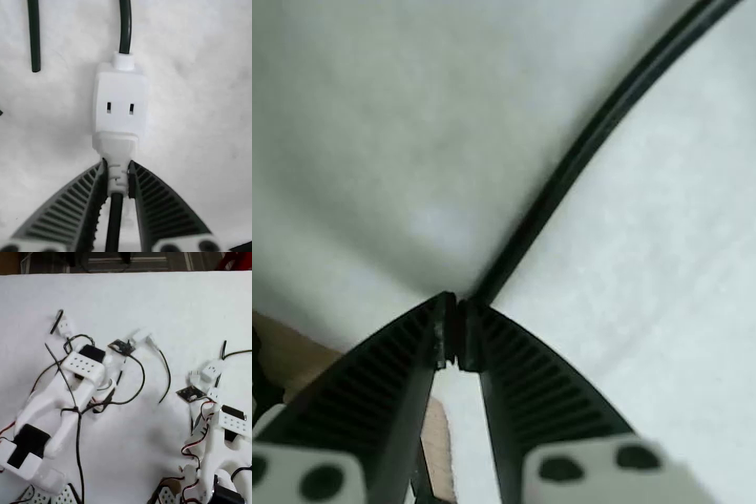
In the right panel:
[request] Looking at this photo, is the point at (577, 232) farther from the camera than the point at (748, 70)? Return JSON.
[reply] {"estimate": true}
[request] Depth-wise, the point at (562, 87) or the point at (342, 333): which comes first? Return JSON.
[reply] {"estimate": "point at (562, 87)"}
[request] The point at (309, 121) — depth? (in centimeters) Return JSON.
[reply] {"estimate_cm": 10.5}
